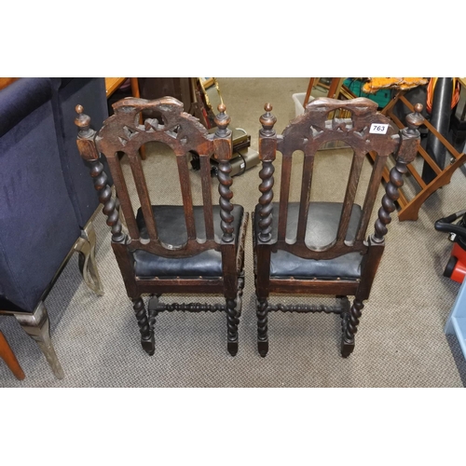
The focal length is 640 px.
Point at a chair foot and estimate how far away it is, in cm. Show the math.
Location: (41, 335)
Opposite edges: (32, 313), (61, 377)
Size in the image = √((61 - 32)² + (377 - 313)²) = 70 px
Actual size ≈ 27.1 cm
Depth = focal length × actual size / size in the image = 640 × 27.1 / 70 = 247.8 cm
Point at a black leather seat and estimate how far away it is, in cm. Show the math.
Location: (178, 239)
Opposite edges: (134, 258), (240, 224)
Size in the image = √((240 - 134)² + (258 - 224)²) = 111 px
Actual size ≈ 42.2 cm
Depth = focal length × actual size / size in the image = 640 × 42.2 / 111 = 243.3 cm
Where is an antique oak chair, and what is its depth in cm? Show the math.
Location: (171, 227)
Opposite edges: (133, 99), (232, 354)
Size in the image = √((232 - 133)² + (354 - 99)²) = 274 px
Actual size ≈ 98.1 cm
Depth = focal length × actual size / size in the image = 640 × 98.1 / 274 = 229.1 cm
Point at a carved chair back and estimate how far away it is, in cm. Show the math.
Location: (309, 143)
Opposite edges: (289, 251), (358, 98)
Size in the image = √((358 - 289)² + (251 - 98)²) = 168 px
Actual size ≈ 51.7 cm
Depth = focal length × actual size / size in the image = 640 × 51.7 / 168 = 197.0 cm
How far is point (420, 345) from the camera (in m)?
2.804
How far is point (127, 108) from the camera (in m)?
1.925
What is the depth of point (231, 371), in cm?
271.5
